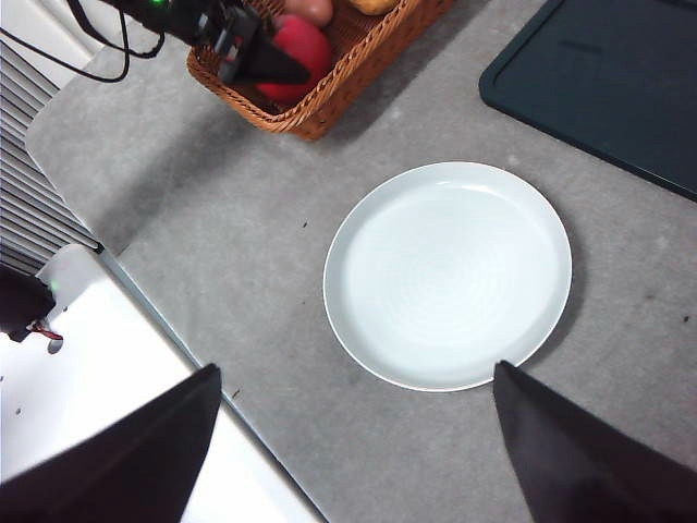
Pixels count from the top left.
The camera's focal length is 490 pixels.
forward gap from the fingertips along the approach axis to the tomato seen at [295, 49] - 38.4 cm.
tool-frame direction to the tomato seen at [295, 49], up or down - Up.
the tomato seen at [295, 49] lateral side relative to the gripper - Left.
